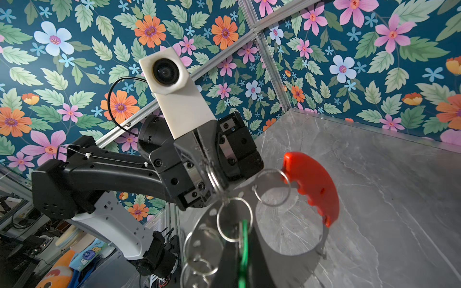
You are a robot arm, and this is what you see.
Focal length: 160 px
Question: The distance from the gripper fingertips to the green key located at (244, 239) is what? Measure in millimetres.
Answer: 18

